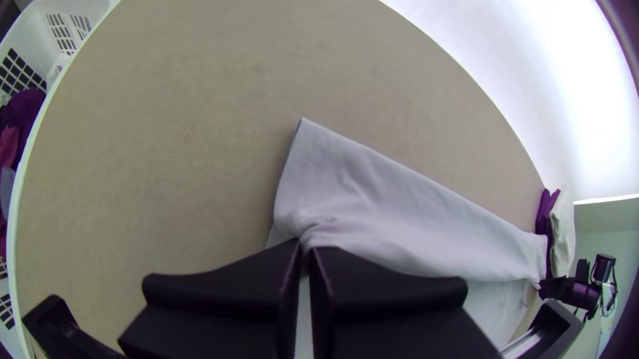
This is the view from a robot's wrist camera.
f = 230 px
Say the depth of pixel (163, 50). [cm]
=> That's 14cm.
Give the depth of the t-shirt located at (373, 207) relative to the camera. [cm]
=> I'd estimate 17cm.
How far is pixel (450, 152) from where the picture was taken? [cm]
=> The camera is 22cm from pixel (450, 152).
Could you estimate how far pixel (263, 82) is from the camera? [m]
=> Close to 0.16m.
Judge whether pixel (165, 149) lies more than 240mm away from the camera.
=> No.
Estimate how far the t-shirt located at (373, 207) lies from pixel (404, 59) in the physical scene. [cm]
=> Roughly 17cm.
